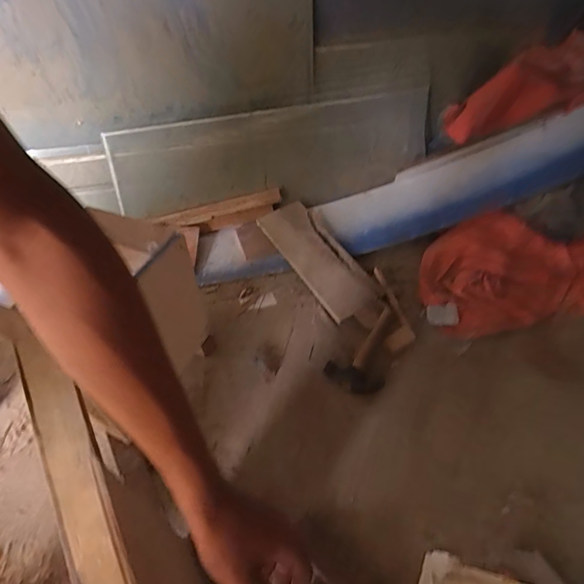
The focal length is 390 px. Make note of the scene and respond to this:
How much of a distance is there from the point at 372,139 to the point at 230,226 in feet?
1.853

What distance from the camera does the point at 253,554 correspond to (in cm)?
31.7

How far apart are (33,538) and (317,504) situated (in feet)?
1.631

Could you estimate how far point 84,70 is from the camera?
998 millimetres

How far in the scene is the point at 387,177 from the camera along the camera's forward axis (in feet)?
4.316

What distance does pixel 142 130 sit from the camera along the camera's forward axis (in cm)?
108.9

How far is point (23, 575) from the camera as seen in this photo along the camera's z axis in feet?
2.121

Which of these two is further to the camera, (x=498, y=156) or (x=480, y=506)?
(x=498, y=156)

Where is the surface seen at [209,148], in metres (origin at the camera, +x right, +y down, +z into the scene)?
(-0.242, -0.419, 1.138)

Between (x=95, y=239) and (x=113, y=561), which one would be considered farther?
(x=113, y=561)

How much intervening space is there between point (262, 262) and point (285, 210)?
0.597ft

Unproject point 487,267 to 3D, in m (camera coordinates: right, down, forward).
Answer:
(0.516, -0.064, 1.033)

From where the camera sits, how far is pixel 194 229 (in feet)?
3.689

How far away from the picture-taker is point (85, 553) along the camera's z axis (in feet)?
1.184

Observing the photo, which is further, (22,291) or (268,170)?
(268,170)

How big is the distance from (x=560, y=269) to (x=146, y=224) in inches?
38.47

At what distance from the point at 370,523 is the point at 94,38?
4.036 ft

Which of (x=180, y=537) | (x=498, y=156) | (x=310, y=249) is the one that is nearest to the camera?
(x=180, y=537)

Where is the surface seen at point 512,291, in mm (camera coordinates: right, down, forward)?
(541, -1, 958)

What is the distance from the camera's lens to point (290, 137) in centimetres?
118.3

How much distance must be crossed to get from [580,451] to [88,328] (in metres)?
0.892

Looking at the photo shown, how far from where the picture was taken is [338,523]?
67.9cm

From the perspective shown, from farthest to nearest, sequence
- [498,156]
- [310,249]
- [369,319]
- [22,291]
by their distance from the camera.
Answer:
[498,156] > [310,249] > [369,319] > [22,291]
